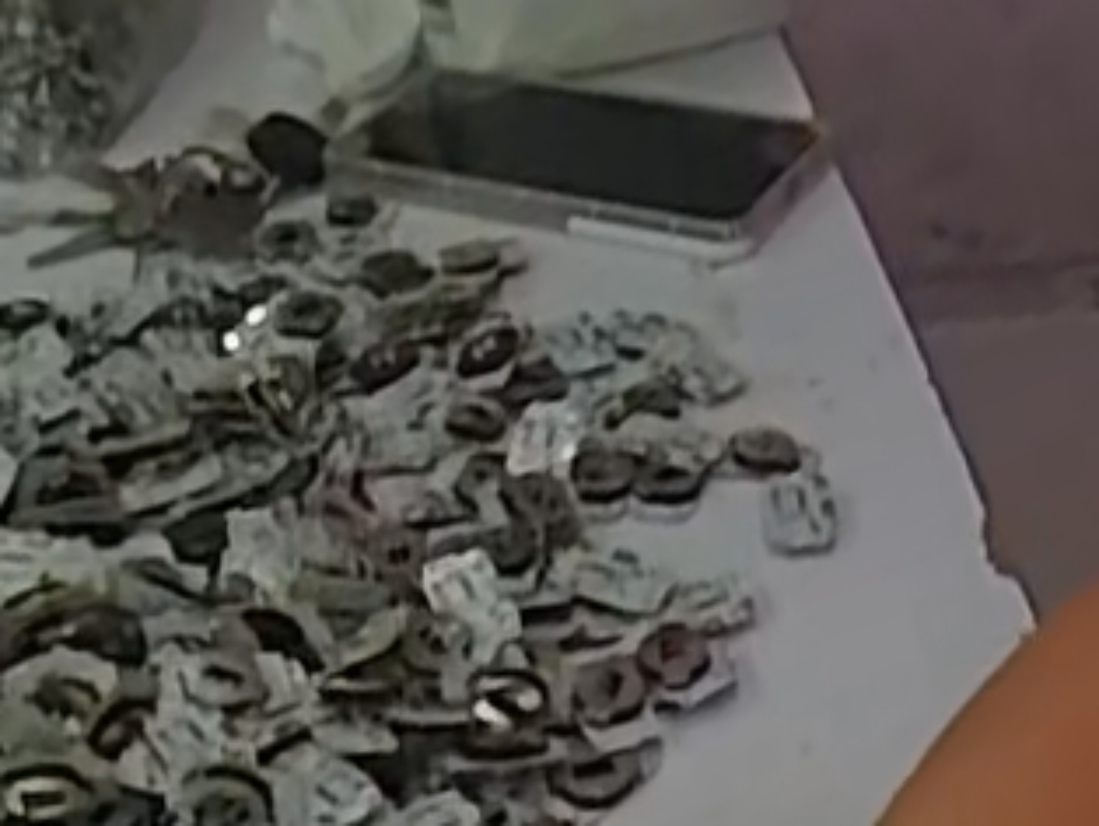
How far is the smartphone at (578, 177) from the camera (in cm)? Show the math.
Edges: (345, 128), (798, 195)
Physical size across the line of sight ~ 16.0 cm
Size in pixels = sqrt((798 - 345)**2 + (195 - 128)**2) = 458 px
Focal length ~ 1980 px
Distance = focal length * physical size / size in pixels = 1980 * 16.0 / 458 = 69.2 cm
